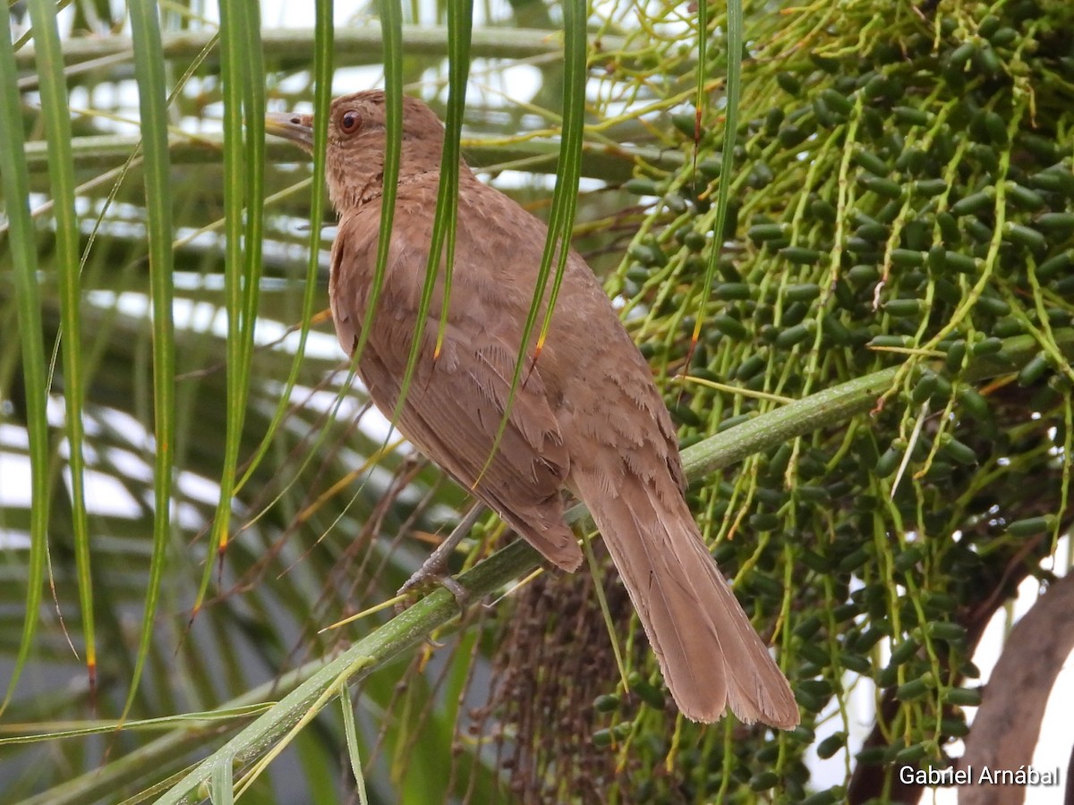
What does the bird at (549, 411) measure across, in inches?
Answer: Approx. 2.6 in.
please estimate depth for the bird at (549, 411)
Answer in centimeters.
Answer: Approx. 57.1 cm.
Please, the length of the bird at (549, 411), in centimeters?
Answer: Approx. 22.0 cm.
